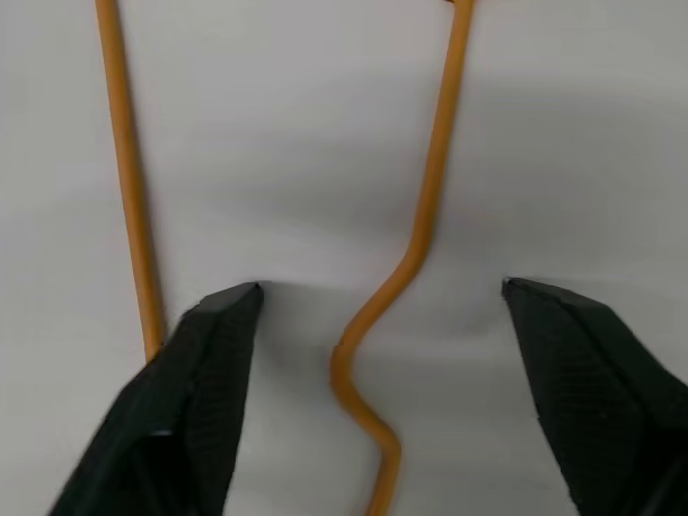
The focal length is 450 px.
Operator: How far into the scene is pixel (317, 147), counting from the camera? (Unit: inches)
Robot: From the lens, pixel (317, 147) is about 4.0 inches away.
Operator: If I'm looking through this camera, how far away is pixel (82, 92)? (Unit: inches)
Robot: Pixel (82, 92) sits 4.1 inches from the camera.
Operator: How far away does pixel (138, 148) sit from the point where this was shot? (Unit: inches)
Robot: The camera sees pixel (138, 148) at a depth of 4.1 inches.
Operator: Pixel (134, 99) — depth? (Unit: inches)
Robot: Pixel (134, 99) is at a depth of 4.1 inches.
Operator: Is distance camera to pixel (316, 278) smaller than 2 inches?
Robot: No.
Operator: How far away from the viewer does pixel (529, 267) sit? (Unit: inches)
Robot: The camera depth at pixel (529, 267) is 4.1 inches.
